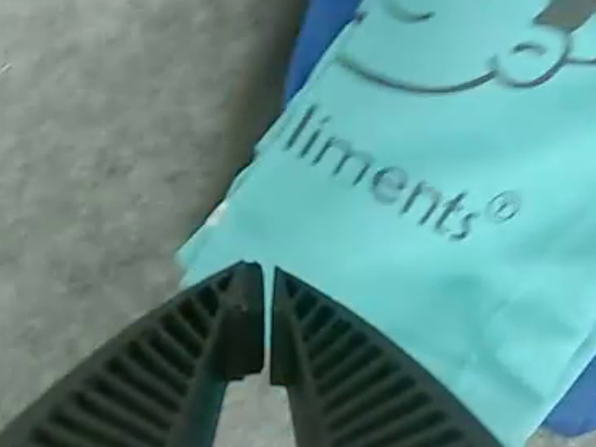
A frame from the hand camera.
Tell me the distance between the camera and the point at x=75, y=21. Approx. 279 millimeters.
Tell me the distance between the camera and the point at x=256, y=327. Approx. 128 millimeters.
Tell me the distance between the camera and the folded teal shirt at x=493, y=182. Approx. 258 millimeters.
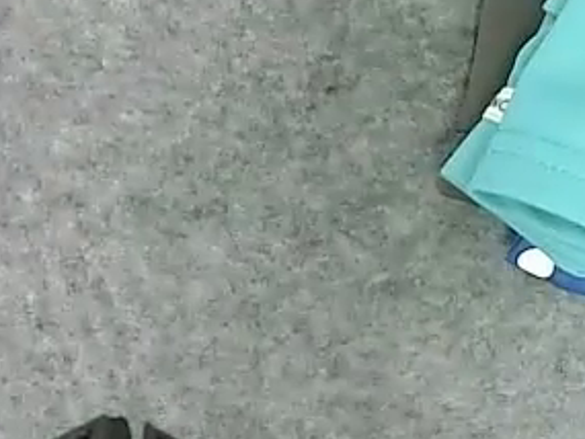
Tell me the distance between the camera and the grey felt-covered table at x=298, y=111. Approx. 282 millimeters.
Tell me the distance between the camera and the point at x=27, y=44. Approx. 271 millimeters.
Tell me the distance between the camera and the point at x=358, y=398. Approx. 272 millimeters.
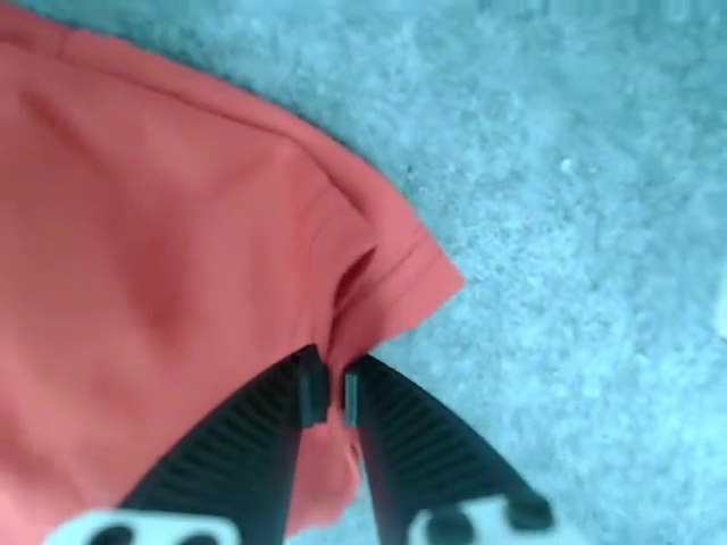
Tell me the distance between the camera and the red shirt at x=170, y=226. Approx. 123 millimeters.
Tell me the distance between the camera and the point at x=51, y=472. Approx. 144 millimeters.
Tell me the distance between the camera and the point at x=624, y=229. Approx. 125 millimeters.
